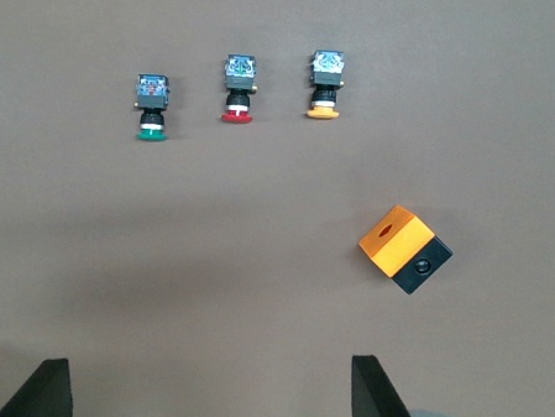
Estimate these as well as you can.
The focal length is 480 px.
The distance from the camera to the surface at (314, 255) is 63.6 cm.
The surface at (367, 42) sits 58.7 cm from the camera.
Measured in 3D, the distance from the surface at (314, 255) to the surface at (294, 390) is 19.5 cm.
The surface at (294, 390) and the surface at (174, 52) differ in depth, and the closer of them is the surface at (174, 52).
